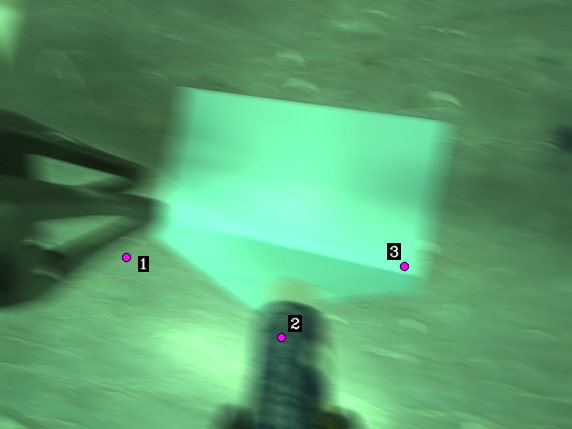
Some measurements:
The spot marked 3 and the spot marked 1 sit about 24.2 centimetres from each other.
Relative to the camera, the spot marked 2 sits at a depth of 10.7 centimetres.
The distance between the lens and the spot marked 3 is 24.9 centimetres.
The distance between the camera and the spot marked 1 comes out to 30.6 centimetres.
